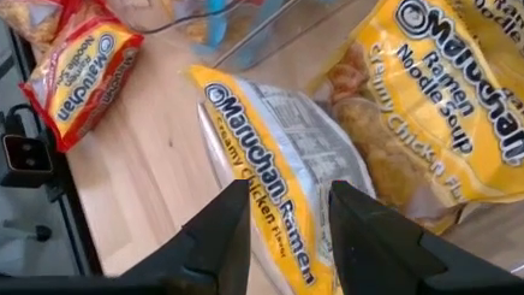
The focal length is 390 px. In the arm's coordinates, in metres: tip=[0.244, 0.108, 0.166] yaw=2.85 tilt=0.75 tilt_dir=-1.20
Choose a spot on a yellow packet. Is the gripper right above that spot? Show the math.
Yellow packet: pixel (285, 172)
Spot straight below the gripper: (406, 213)
Gap right in the picture ≈ -0.034 m
Gap up in the picture ≈ 0.017 m
Picture right, in the arm's axes = (cos(yaw), sin(yaw)) = (cos(2.85), sin(2.85)) = (-0.958, 0.287)
Picture up, in the arm's axes = (-sin(yaw), cos(yaw)) = (-0.287, -0.958)
Move = gap right × picture right + gap up × picture up = -0.034 × (-0.958, 0.287) + 0.017 × (-0.287, -0.958) = (0.028, -0.026) m
Goal = tip + move = (0.244, 0.108) + (0.028, -0.026) = (0.272, 0.082) m
Length of the move = √(0.028² + (-0.026)²) = 0.038 m
Lined up (within 0.02 m)? 0.038 ≥ 0.02, so no
